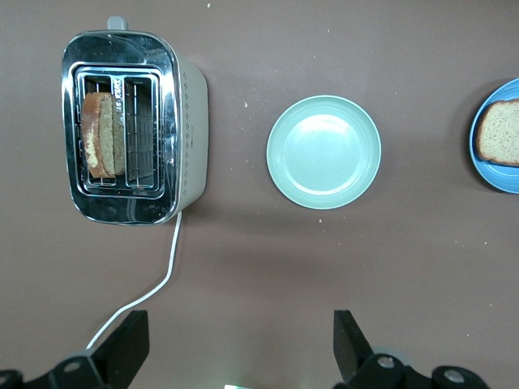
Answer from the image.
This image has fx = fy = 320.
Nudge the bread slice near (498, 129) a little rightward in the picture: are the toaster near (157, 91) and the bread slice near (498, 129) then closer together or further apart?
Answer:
Further apart.
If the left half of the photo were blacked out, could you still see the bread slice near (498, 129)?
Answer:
Yes.
